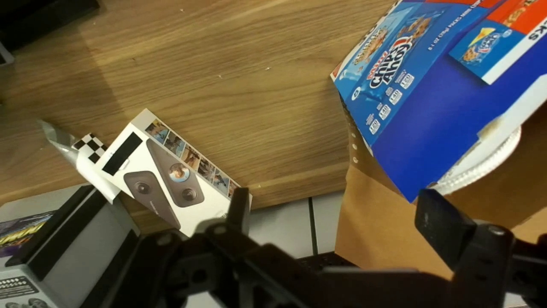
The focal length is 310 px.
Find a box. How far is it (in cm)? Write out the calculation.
Location: (151, 163)
Edge pixels: (146, 206), (194, 147)
Apparent size = √((194 − 146)² + (206 − 147)²) = 76 px
Real size ≈ 12.1 cm
Depth = focal length × real size ÷ apparent size = 310 × 12.1 ÷ 76 = 49.4 cm
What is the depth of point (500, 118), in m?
0.15
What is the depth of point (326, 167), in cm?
53.7
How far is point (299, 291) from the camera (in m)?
0.08
